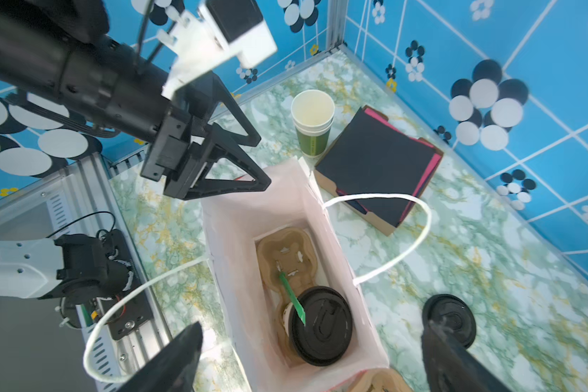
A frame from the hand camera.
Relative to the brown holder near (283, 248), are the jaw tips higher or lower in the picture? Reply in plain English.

The jaw tips are lower in the picture.

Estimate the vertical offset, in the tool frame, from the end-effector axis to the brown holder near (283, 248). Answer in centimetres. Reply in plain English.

In gripper coordinates, the vertical correction needed to align with the brown holder near (283, 248) is 19.9 centimetres down.

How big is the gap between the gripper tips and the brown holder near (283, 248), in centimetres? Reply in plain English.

From the end effector fingertips to the brown holder near (283, 248) it is 38.1 centimetres.

